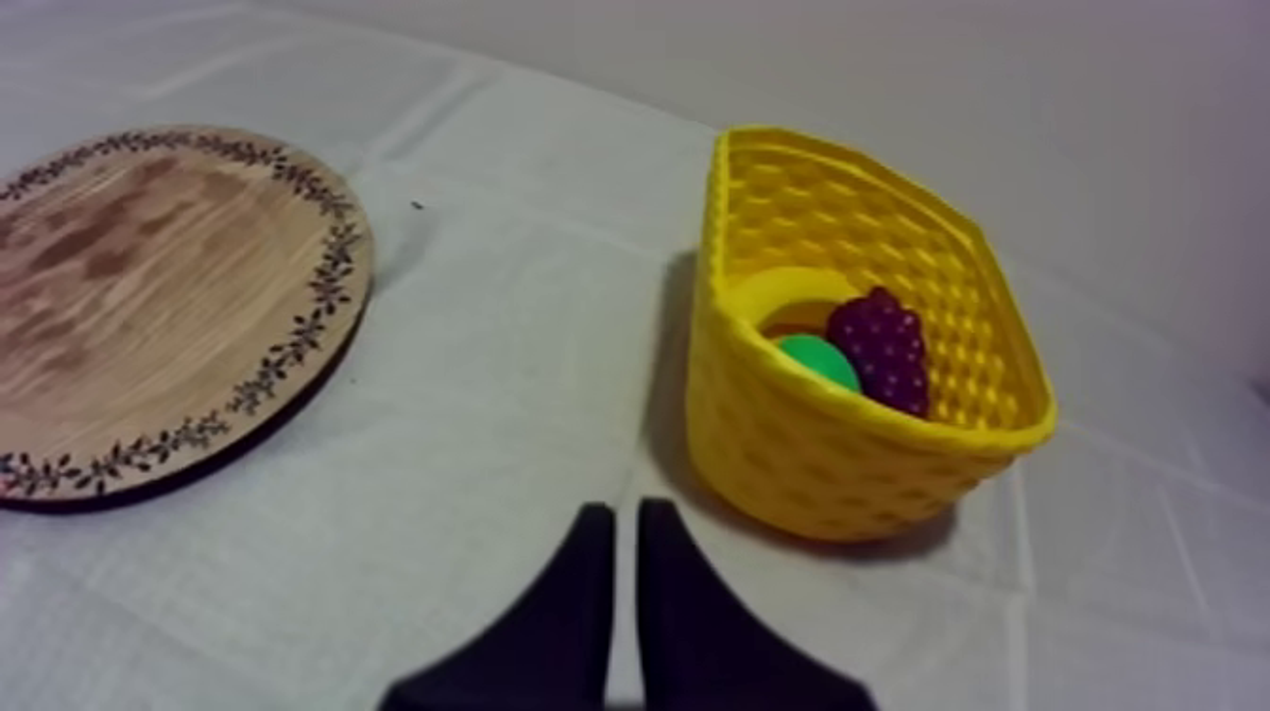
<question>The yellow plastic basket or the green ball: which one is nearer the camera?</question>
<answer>The green ball.</answer>
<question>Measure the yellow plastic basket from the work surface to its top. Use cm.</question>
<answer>10.5 centimetres.</answer>
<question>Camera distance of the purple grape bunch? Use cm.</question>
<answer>38.5 centimetres.</answer>
